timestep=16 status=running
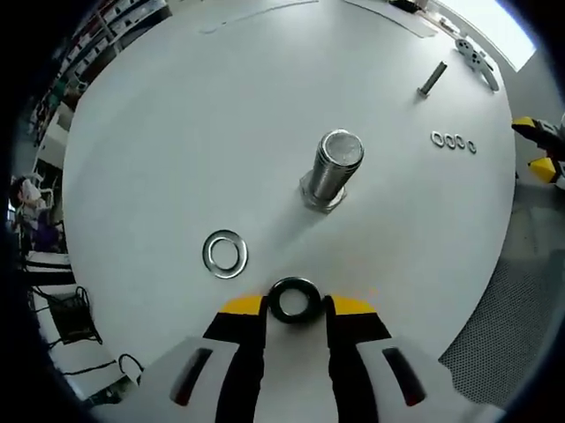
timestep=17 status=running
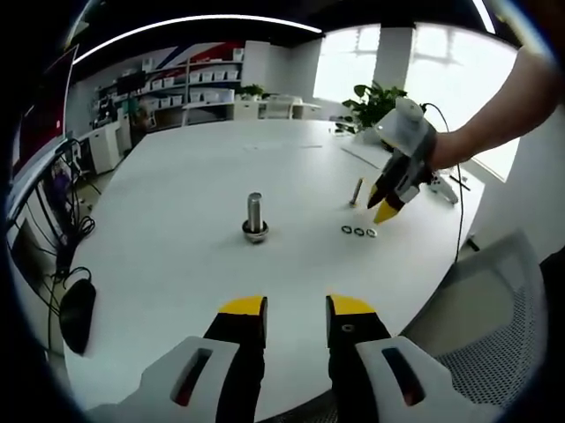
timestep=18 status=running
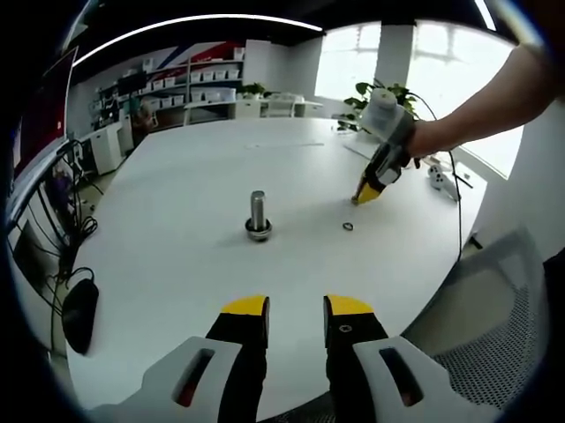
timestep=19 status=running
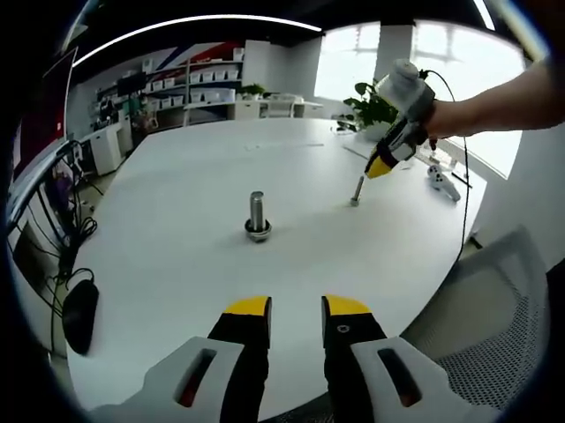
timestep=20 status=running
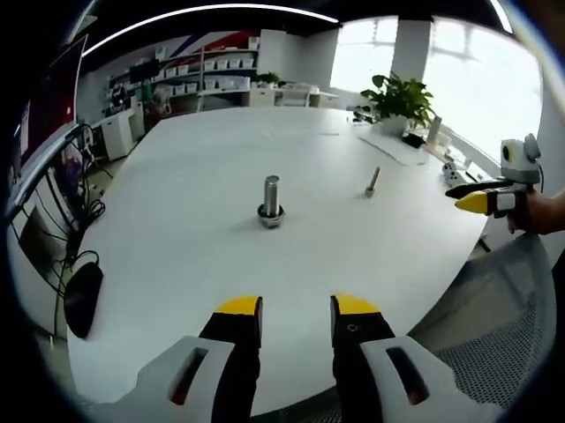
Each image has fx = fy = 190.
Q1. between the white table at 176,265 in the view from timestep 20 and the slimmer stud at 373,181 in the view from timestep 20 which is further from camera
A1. the slimmer stud

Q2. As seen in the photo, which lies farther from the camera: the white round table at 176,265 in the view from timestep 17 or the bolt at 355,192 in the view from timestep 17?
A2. the bolt

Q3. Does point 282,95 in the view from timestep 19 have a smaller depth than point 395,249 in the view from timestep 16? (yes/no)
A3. no

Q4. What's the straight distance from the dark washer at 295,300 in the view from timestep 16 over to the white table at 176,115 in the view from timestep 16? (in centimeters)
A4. 21.4cm

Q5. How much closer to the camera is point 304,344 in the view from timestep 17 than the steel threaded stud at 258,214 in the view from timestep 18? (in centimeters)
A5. 8.4cm

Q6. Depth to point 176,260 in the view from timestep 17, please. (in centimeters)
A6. 20.9cm

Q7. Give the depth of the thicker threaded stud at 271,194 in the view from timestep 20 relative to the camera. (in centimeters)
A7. 22.5cm

